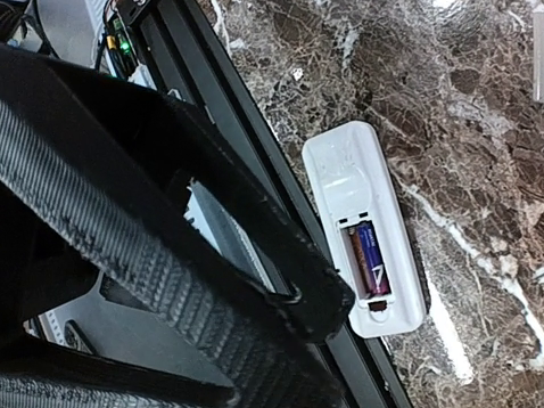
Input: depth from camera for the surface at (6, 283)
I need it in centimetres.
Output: 6.0
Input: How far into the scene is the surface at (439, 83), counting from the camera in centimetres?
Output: 20.9
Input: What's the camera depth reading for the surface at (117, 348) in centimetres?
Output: 41.5
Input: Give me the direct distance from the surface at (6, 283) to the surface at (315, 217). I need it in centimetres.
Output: 21.8
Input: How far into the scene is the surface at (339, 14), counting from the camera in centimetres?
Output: 23.8
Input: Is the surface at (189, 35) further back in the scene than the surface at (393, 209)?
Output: yes
